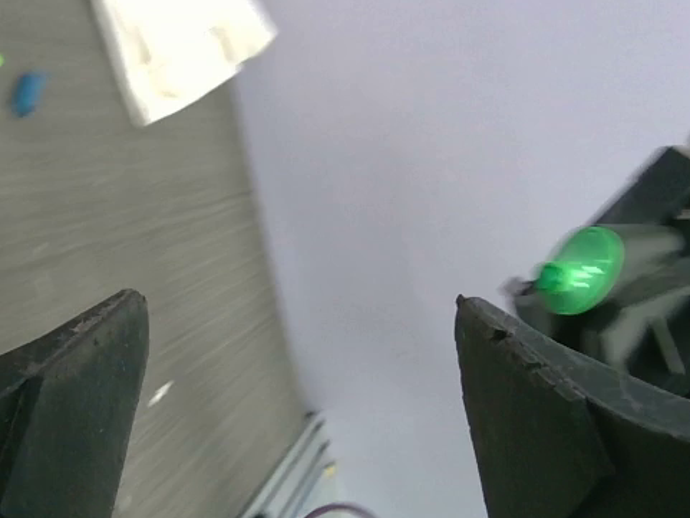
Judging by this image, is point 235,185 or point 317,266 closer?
point 235,185

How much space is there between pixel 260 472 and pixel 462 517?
302 mm

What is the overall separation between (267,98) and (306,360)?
1.119ft

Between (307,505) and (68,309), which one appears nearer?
(68,309)

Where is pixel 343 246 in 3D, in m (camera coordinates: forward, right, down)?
(0.779, -0.003, -0.017)

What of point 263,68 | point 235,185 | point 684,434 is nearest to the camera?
point 684,434

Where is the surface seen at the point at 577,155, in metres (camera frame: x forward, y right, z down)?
(0.694, 0.255, -0.115)

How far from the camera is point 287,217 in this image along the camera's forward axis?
78.9 centimetres

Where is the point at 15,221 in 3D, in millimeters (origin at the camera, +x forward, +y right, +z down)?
(387, -214, -24)

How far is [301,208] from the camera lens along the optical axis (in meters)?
0.783

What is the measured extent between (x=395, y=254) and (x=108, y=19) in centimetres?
41.9

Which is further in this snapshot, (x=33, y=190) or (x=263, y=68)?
(x=263, y=68)

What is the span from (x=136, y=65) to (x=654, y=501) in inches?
21.51

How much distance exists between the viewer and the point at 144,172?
535 mm

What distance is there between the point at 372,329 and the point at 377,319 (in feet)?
0.051

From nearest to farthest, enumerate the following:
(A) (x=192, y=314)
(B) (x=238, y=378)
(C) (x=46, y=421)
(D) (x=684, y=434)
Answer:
(D) (x=684, y=434)
(C) (x=46, y=421)
(A) (x=192, y=314)
(B) (x=238, y=378)

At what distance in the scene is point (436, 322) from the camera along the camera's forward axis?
0.769 m

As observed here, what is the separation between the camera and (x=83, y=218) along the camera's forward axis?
0.452m

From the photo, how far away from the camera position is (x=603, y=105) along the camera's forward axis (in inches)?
26.70

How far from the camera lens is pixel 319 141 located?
0.762m

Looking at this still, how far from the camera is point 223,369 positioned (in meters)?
0.614

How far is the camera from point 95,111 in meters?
0.483

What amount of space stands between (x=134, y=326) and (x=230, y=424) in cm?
50.1
